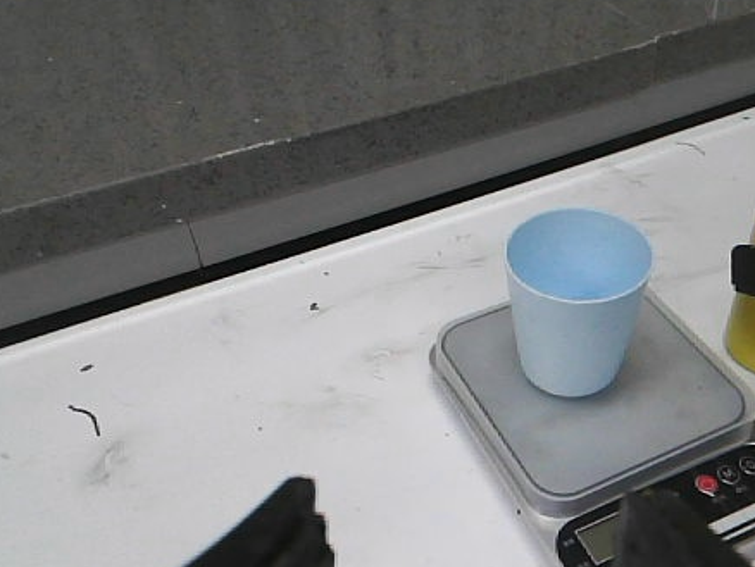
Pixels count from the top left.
Looking at the cup, how wide is it, in mm? Roughly is fine. Answer: 63 mm.
The cup length, in mm? Roughly is fine. Answer: 99 mm.
